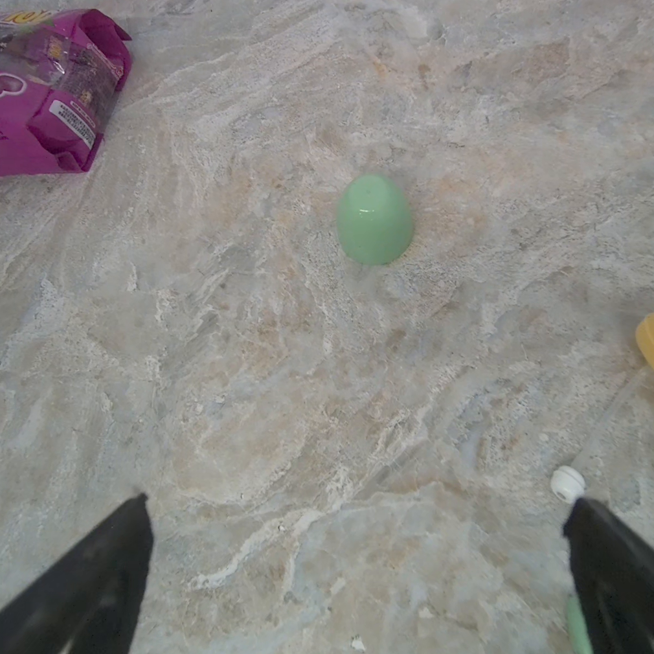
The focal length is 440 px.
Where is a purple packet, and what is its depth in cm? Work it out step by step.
Location: (32, 72)
Edge pixels: (14, 13), (20, 174)
Apparent size = sqrt((20 - 14)**2 + (174 - 13)**2) = 161 px
Real size ~ 14.3 cm
Depth = focal length * real size / apparent size = 440 * 14.3 / 161 = 39.1 cm
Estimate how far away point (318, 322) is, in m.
0.336
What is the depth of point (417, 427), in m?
0.300
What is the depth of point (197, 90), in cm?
43.8
